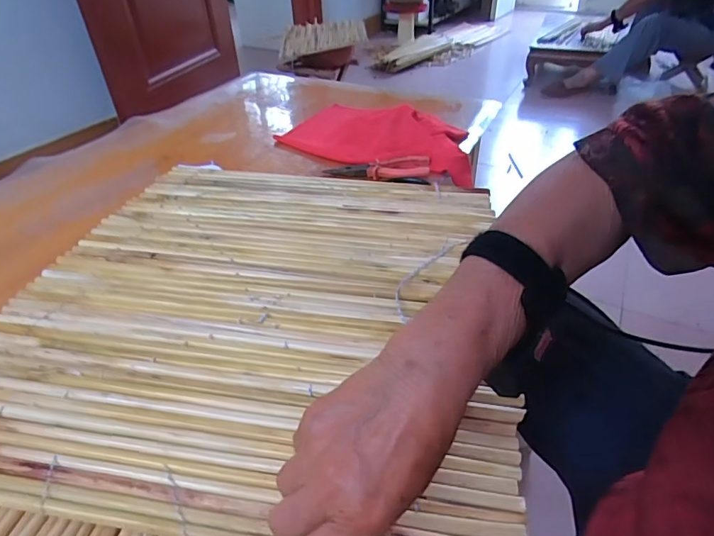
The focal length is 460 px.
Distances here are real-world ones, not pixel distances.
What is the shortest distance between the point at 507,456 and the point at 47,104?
1676mm

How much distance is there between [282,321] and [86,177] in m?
0.45

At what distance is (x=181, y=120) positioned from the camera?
2.822 ft

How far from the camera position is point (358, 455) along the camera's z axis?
0.24 m

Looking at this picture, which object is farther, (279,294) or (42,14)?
(42,14)

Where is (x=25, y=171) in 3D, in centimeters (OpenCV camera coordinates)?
(-49.2, -14.3, 69.4)

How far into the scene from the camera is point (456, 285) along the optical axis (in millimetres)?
275

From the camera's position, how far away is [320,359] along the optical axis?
386 millimetres

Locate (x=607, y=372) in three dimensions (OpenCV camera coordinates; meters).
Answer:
(0.265, 0.110, 0.485)

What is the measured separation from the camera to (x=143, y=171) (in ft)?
2.27

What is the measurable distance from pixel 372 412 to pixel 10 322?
0.35 m

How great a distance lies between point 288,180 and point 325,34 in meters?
1.30

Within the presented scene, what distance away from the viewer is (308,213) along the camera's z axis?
1.790ft

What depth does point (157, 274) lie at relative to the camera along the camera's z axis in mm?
469

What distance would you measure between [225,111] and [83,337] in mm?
613

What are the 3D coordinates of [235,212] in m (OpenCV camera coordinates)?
(-0.145, -0.066, 0.552)

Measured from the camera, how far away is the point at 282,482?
0.882ft

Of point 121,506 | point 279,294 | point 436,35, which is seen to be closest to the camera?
point 121,506

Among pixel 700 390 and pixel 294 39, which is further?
pixel 294 39

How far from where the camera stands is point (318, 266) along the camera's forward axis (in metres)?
0.47

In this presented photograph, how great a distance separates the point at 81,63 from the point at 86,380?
1411mm

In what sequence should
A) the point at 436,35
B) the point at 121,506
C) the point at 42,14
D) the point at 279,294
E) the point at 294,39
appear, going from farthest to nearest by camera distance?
1. the point at 436,35
2. the point at 294,39
3. the point at 42,14
4. the point at 279,294
5. the point at 121,506

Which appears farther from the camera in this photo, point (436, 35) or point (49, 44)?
point (436, 35)
